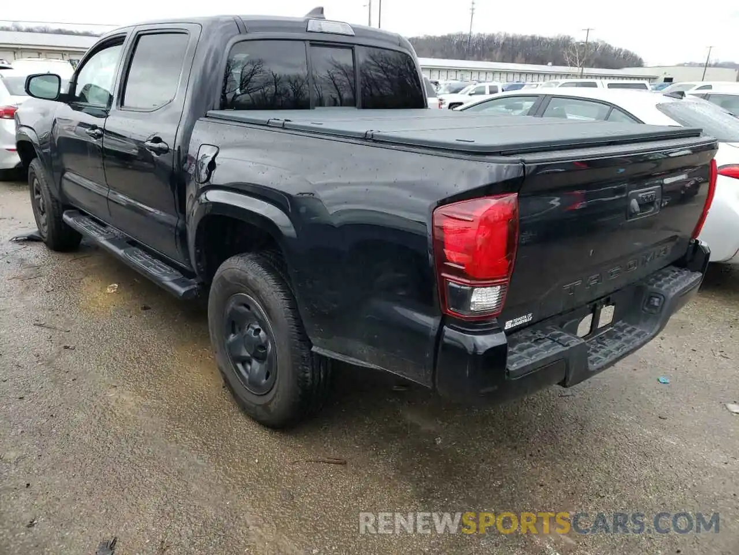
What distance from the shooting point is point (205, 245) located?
3076 millimetres

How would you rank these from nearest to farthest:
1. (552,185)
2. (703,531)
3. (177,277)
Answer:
(552,185) < (703,531) < (177,277)

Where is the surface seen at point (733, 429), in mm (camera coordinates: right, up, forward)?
(2018, -840, 3061)

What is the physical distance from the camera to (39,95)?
4.54 meters

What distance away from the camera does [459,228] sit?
1840 millimetres

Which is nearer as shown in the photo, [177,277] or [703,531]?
[703,531]

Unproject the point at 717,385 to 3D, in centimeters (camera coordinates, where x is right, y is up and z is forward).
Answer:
(222, -69, 351)

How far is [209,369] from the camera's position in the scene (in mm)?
3553

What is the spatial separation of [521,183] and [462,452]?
1.54 meters

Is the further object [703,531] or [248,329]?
[248,329]

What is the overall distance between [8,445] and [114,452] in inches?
21.1

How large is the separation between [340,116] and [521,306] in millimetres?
1622

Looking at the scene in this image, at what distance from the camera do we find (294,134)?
2.43 meters

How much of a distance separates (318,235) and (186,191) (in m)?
1.17

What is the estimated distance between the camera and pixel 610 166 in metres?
2.12

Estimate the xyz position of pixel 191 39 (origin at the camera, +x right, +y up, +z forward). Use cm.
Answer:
(-104, 139, 322)

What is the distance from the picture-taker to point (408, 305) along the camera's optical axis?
2.03 m

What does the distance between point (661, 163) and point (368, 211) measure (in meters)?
1.31

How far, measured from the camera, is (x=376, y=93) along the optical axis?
4062 mm

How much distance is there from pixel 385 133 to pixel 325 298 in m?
0.72

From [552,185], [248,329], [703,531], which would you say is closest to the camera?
[552,185]

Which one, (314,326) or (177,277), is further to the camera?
(177,277)

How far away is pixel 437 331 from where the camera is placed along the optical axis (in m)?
1.98
